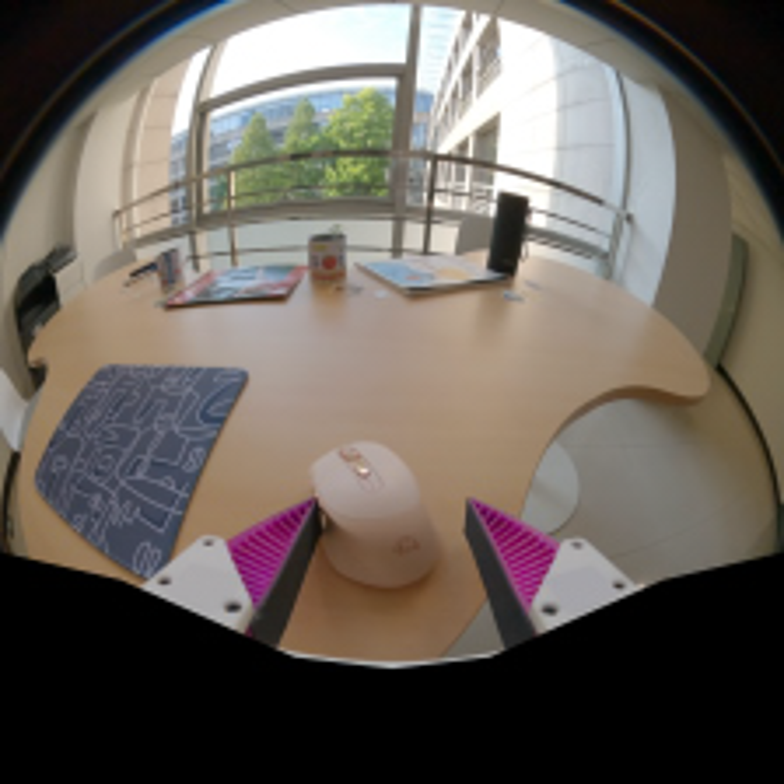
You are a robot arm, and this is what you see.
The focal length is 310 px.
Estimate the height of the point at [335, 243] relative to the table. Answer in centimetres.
Its height is 8 cm.
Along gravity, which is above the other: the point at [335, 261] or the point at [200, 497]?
The point at [335, 261] is higher.
